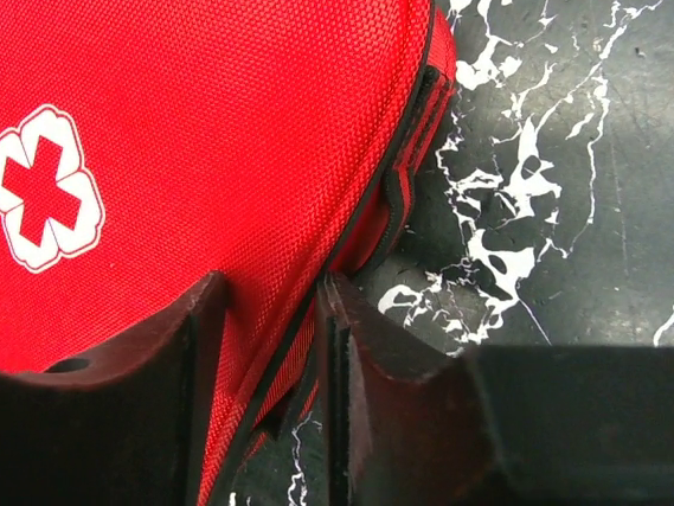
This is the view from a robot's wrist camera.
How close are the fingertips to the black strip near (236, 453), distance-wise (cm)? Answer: From the fingertips, the distance to the black strip near (236, 453) comes to 5.7 centimetres.
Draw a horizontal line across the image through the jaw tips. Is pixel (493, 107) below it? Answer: No.
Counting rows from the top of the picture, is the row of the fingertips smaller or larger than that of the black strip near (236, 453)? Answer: The row number is smaller for the fingertips.
